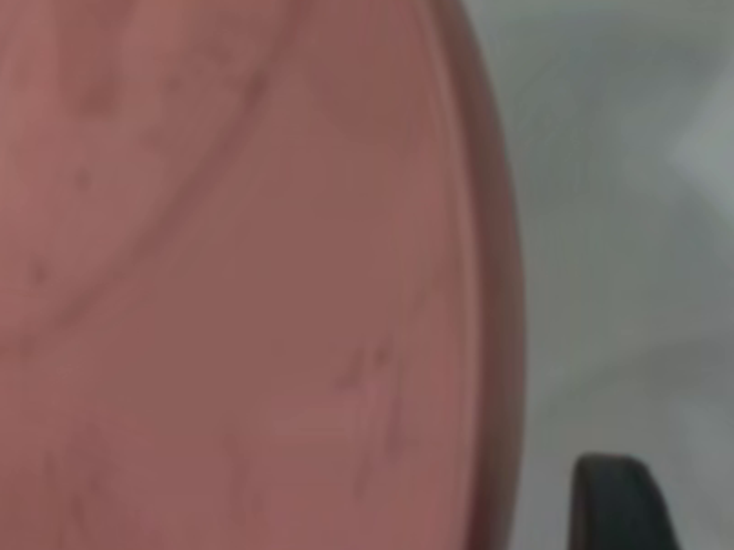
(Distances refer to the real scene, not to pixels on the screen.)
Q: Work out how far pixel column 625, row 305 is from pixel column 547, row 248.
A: 1.3 inches.
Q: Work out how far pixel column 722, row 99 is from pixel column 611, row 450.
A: 4.5 inches.
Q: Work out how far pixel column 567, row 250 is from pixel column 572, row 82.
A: 2.3 inches.
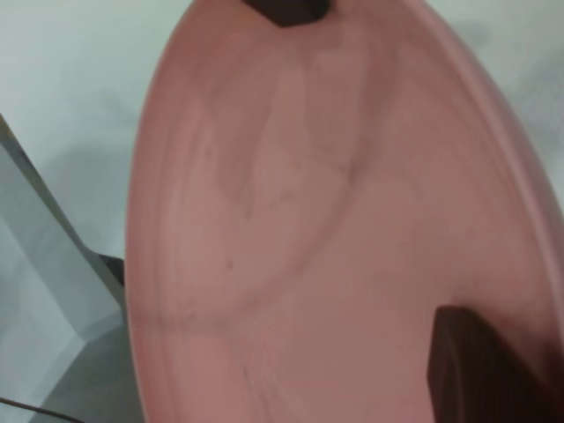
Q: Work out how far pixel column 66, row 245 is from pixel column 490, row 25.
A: 34.3 inches.
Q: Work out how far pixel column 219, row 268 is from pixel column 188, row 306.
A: 1.1 inches.
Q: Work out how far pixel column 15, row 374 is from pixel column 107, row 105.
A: 20.6 inches.
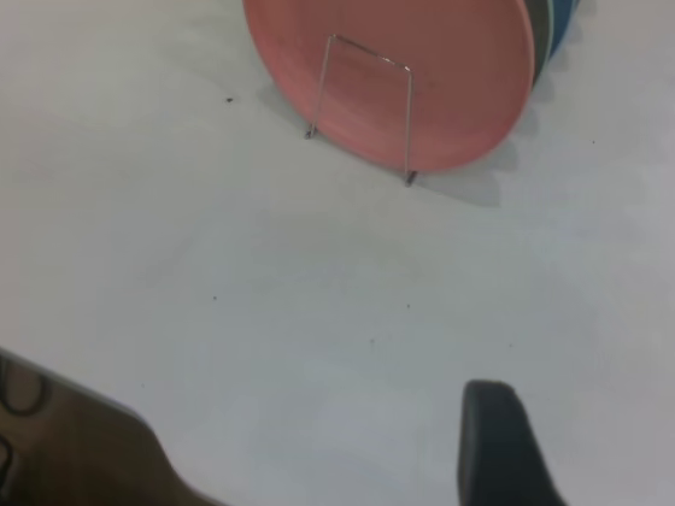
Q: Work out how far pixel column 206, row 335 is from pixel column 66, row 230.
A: 5.0 inches.
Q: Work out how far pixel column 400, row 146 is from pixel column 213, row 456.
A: 9.6 inches.
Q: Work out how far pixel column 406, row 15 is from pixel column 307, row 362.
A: 8.7 inches.
